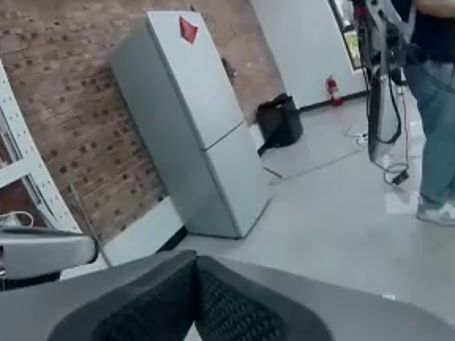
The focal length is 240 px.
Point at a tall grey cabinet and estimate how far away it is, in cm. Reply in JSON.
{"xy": [191, 122], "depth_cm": 132.4}
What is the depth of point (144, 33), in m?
1.266
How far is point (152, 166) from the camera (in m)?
1.784
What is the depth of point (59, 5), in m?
1.411
